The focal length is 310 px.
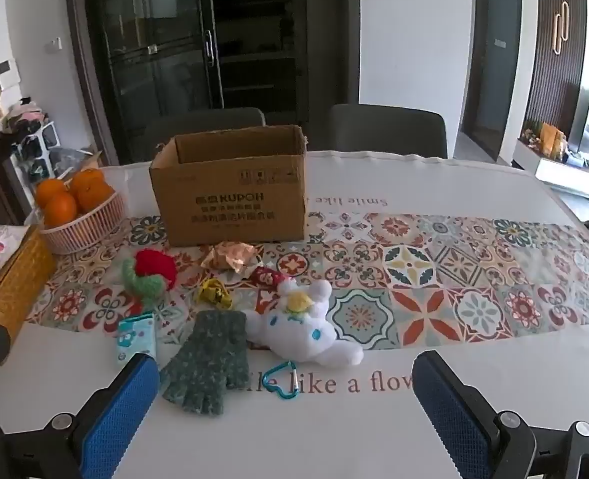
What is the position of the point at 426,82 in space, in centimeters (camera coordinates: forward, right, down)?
(138.1, 69.9, -84.5)

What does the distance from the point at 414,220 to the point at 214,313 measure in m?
0.403

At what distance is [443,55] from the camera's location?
50.02 inches

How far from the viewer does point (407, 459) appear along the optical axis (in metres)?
0.241

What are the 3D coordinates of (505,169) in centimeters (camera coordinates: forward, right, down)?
(77.5, 65.0, -22.8)

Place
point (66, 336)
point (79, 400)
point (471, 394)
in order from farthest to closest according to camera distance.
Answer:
point (66, 336) > point (79, 400) > point (471, 394)

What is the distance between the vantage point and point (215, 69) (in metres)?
1.466

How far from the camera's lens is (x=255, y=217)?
476mm

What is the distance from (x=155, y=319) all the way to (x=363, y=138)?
0.712 meters

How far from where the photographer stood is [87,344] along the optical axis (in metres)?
0.352

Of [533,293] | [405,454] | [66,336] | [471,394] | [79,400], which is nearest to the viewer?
[471,394]

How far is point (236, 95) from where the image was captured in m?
1.825

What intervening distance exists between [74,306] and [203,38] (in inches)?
59.92

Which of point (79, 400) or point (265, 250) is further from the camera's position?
point (265, 250)

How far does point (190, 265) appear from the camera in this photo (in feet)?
1.561

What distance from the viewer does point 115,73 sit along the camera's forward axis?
144.0 cm

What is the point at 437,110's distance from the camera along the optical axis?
1.474 meters

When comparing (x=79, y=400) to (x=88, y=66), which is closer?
(x=79, y=400)

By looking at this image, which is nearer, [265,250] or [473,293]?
[473,293]

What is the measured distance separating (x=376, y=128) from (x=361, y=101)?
0.774 meters

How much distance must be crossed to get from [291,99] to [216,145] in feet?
4.846

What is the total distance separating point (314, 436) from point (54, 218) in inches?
21.88

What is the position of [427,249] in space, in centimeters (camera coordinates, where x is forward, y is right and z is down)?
(49.3, 22.6, 1.4)
